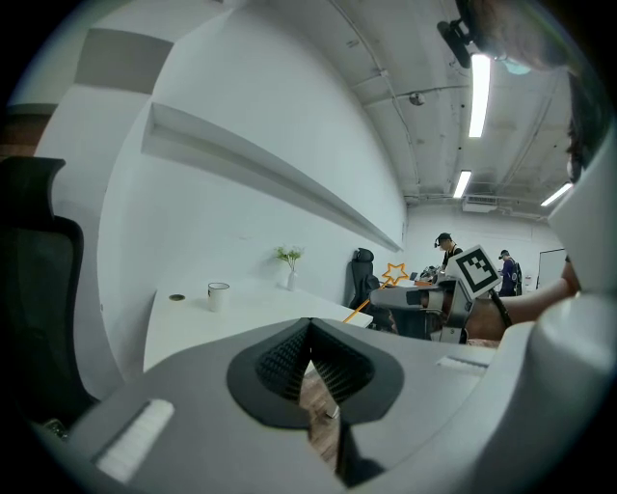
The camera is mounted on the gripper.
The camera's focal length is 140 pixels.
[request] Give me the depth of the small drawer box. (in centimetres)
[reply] Small drawer box not visible.
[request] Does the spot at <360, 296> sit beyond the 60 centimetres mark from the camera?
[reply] Yes.
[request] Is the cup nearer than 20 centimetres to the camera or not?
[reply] No.
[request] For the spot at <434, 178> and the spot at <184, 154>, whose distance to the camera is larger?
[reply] The spot at <434, 178>.
